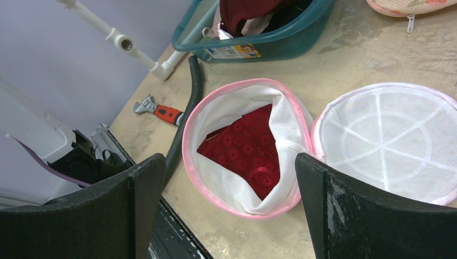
the bag at [240, 97] forward separation from the jaw tips along the approach axis ... 6 inches
left or right from the gripper to the bag at [240, 97] ... right
forward reach from the jaw tips to the dark red garment at [239, 145] ... 4 inches
